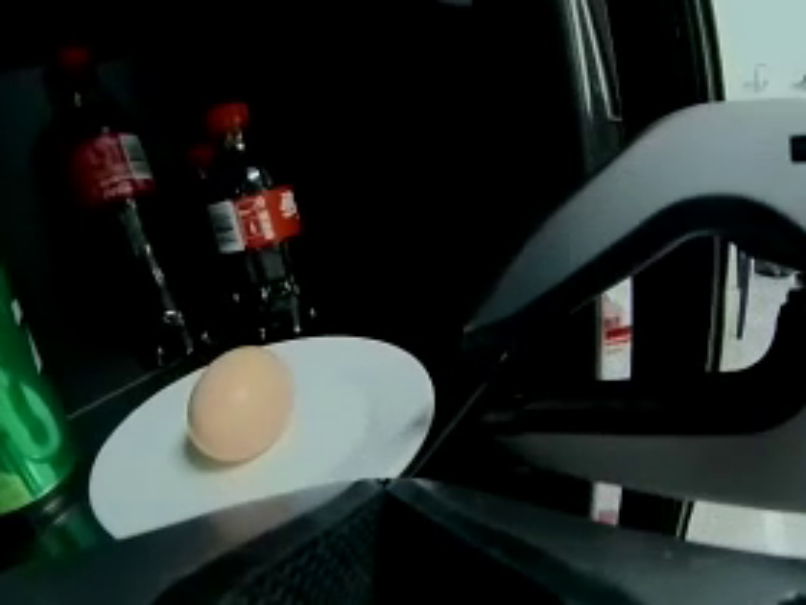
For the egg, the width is 44 mm.
